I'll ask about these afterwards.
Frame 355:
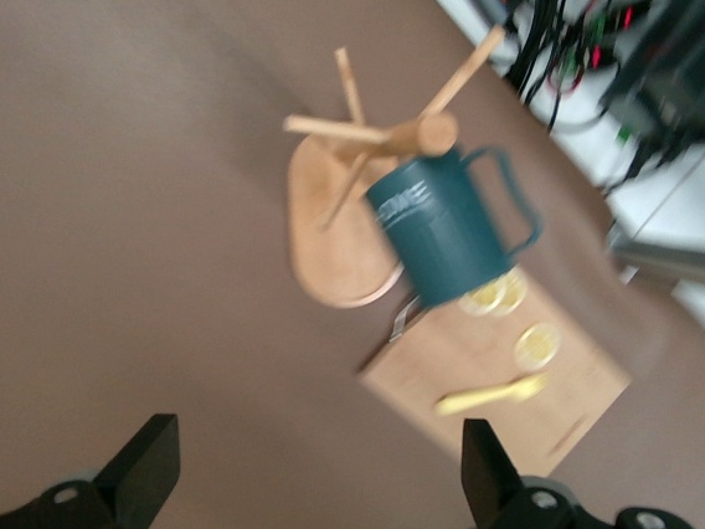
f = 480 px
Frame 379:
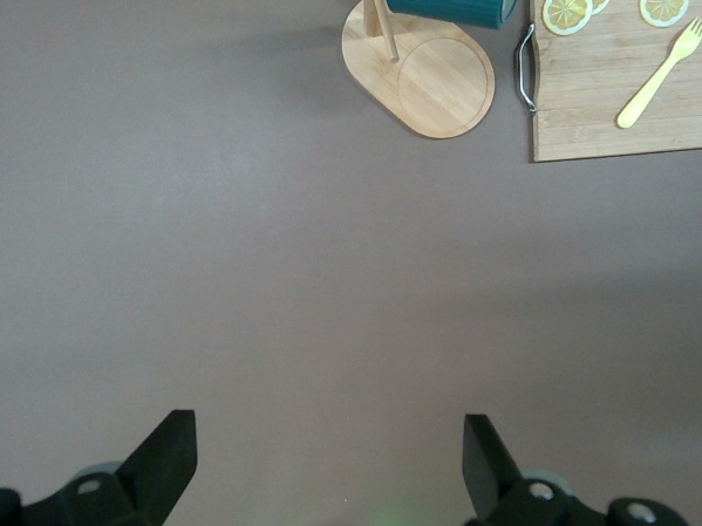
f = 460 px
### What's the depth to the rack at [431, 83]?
about 24 in

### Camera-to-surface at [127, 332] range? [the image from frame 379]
about 26 in

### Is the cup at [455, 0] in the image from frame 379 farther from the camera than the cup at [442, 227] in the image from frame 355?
yes

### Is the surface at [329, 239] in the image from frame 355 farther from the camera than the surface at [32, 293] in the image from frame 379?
no

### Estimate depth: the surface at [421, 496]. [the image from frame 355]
about 27 in

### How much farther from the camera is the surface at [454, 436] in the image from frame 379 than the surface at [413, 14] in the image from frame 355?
5 in

